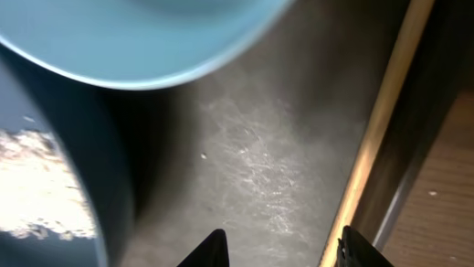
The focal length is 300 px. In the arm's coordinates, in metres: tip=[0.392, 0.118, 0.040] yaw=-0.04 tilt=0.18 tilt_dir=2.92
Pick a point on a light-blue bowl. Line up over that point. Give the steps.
Light-blue bowl: at (133, 36)
Where the gripper would land: (296, 181)
Offset right in the image ~ -0.052 m
Offset up in the image ~ 0.064 m
Image right, in the arm's axes = (cos(yaw), sin(yaw)) = (cos(-0.04), sin(-0.04)) = (0.999, -0.040)
Image up, in the arm's axes = (-sin(yaw), cos(yaw)) = (0.040, 0.999)
Move = offset right * image right + offset up * image up = -0.052 * (0.999, -0.040) + 0.064 * (0.040, 0.999) = (-0.049, 0.066) m
New position = tip + move = (0.392, 0.118) + (-0.049, 0.066) = (0.343, 0.184) m
Distance to move = sqrt((-0.049)**2 + 0.066**2) = 0.082 m
Lined up already (within 0.02 m)? 0.082 >= 0.02, so no
